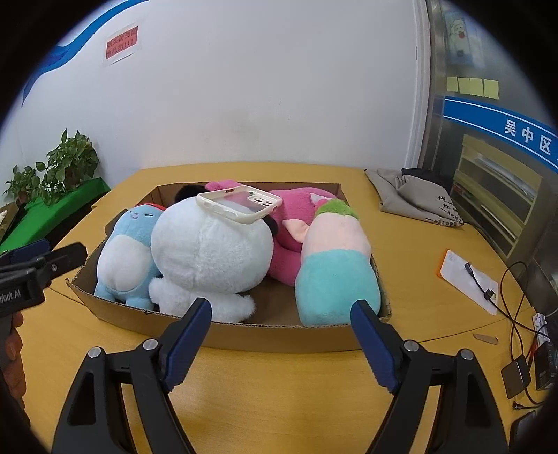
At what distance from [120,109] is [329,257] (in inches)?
45.99

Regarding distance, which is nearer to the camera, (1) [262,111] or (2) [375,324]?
(2) [375,324]

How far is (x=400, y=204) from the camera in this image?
54.4cm

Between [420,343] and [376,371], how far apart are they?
0.254 metres

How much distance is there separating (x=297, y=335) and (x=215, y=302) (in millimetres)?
101

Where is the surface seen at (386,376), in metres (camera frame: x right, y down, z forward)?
(0.043, 0.054, 0.067)

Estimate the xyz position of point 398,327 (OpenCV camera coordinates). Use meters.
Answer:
(0.179, 0.129, 0.270)

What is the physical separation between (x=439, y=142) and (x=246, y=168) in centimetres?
88.2

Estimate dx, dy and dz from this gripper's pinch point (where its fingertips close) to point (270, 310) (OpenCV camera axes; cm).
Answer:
(-1.5, 6.1, 16.4)

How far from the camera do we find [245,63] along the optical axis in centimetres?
61.5

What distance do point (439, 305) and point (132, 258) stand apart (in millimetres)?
503

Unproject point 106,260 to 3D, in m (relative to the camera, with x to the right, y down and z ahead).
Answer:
(-0.262, 0.027, 0.244)

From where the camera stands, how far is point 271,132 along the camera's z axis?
802mm

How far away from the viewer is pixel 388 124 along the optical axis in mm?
735

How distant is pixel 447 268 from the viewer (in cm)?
35.8

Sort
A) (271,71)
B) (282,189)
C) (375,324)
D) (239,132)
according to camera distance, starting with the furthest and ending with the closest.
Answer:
(239,132)
(271,71)
(282,189)
(375,324)

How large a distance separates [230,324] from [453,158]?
0.990m

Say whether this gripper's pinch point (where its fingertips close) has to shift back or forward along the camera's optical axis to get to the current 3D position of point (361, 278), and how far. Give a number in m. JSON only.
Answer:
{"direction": "forward", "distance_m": 0.080}

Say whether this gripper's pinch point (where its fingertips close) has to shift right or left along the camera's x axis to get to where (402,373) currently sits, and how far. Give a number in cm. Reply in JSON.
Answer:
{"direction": "right", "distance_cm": 4.6}

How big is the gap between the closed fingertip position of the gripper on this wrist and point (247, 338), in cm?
11.7

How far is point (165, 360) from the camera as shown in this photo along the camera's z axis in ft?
0.210

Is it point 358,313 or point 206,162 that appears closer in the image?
point 358,313

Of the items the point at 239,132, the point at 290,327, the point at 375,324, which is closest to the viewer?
the point at 375,324

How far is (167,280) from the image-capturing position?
237 mm

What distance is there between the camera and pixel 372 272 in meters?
0.225

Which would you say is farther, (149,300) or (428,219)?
(428,219)

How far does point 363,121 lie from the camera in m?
0.741
